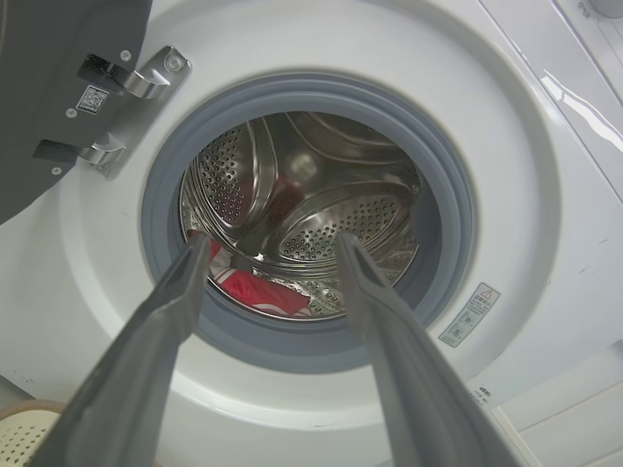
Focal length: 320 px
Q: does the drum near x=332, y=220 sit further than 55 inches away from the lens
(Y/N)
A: N
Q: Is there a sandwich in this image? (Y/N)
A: N
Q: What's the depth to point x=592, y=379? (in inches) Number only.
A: 61.9
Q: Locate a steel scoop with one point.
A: not visible
